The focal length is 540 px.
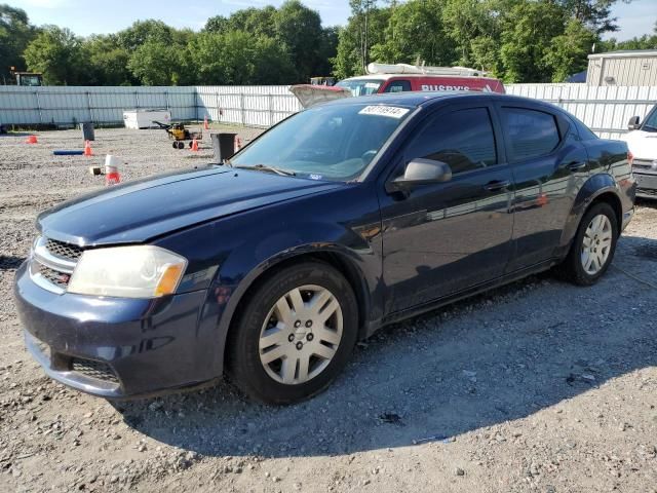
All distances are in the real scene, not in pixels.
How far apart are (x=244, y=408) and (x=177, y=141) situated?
55.8ft

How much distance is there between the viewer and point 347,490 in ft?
7.94

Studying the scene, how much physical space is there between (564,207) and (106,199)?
3.51m

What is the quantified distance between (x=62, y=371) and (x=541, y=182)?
3.56 metres

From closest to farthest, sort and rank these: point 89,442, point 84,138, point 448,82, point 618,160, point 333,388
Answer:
1. point 89,442
2. point 333,388
3. point 618,160
4. point 448,82
5. point 84,138

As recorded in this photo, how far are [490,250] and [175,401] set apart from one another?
2373mm

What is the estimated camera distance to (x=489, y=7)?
56188 mm

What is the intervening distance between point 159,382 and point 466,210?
2.27m

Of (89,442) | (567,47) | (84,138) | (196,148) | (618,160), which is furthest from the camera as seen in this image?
(567,47)

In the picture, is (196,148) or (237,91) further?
(237,91)

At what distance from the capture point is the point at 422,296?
3578 millimetres

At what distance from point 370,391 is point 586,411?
48.2 inches

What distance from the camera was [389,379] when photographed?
337 cm

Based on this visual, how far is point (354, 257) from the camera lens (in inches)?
123

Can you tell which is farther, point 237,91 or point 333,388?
point 237,91

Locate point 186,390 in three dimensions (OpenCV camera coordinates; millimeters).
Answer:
(-705, 715, 2664)

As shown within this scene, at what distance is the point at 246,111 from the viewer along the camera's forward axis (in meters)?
30.1

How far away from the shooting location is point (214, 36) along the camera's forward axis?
6244 cm

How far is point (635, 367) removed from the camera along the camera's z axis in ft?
11.6

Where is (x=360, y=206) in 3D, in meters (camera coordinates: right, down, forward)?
(0.19, -0.23, 3.16)

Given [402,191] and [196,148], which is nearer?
[402,191]

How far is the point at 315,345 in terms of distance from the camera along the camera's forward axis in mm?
3037

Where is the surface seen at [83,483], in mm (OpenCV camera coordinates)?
(-1120, 1083, 2459)
